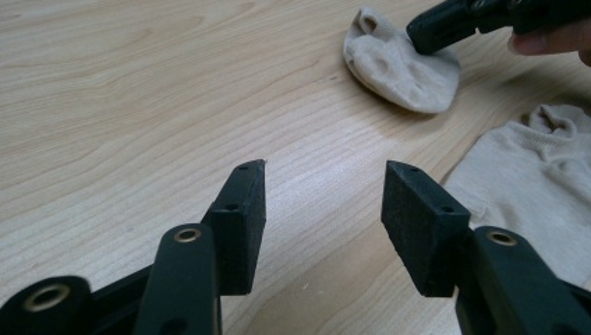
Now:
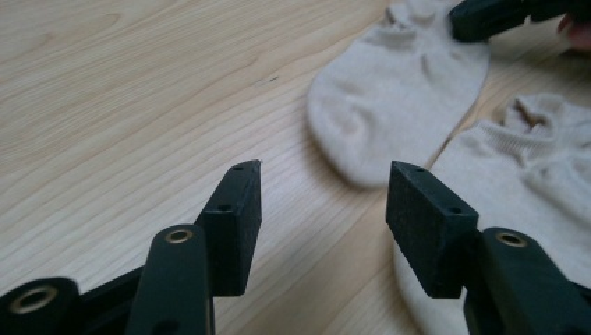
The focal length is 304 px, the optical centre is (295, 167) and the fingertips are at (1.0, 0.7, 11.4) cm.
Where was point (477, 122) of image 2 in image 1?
[505, 122]
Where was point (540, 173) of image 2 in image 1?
[558, 166]
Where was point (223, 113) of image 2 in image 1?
[293, 102]
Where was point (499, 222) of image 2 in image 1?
[522, 202]
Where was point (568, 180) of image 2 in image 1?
[583, 172]
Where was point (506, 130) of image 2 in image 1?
[531, 130]
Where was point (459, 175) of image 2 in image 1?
[488, 163]
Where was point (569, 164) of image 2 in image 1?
[585, 162]
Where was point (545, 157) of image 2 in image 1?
[564, 154]
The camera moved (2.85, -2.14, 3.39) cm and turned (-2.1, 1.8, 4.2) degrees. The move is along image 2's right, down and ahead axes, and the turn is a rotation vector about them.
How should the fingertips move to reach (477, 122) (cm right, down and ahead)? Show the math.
Match in image 1: (505, 122)
Lens distortion: small
With the camera's turn undone = (505, 122) rotated by (2.1, -1.8, -4.2) degrees = (488, 97)
Shift in y = 97 - 122 = -25 px
Pixels from centre = 97 - 167 = -70 px
Depth = (focal length × move down - pixels from centre × move ahead) / shift = (304 × (-2.14) - (-70) × 3.39) / (-25) = (-650.56 - (-237.3)) / (-25) = -413.26 / (-25) = 16.5 cm
Right of the camera = (x - centre x) × depth / focal length = (477 - 295) × 16.5 / 304 = 9.9 cm
Down from the camera = (y - centre y) × depth / focal length = (122 - 167) × 16.5 / 304 = -2.4 cm
From the fingertips = (right, down, depth) - fingertips = (9.9, -2.4, 16.5) - (1.0, 0.7, 11.4) = (8.9, -3.1, 5.1) cm
Is that point where the fingertips would close? no
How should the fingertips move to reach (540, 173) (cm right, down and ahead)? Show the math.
Match in image 1: (558, 166)
Lens distortion: small
With the camera's turn undone = (558, 166) rotated by (2.1, -1.8, -4.2) degrees = (541, 137)
Shift in y = 137 - 173 = -36 px
Pixels from centre = 137 - 167 = -30 px
Depth = (focal length × move down - pixels from centre × move ahead) / shift = (304 × (-2.14) - (-30) × 3.39) / (-36) = (-650.56 - (-101.7)) / (-36) = -548.86 / (-36) = 15.2 cm
Right of the camera ≈ 12.4 cm
Down from the camera ≈ 0.3 cm
From the fingertips = (right, down, depth) - fingertips = (12.4, 0.3, 15.2) - (1.0, 0.7, 11.4) = (11.4, -0.4, 3.8) cm
Is that point where the fingertips would close? no
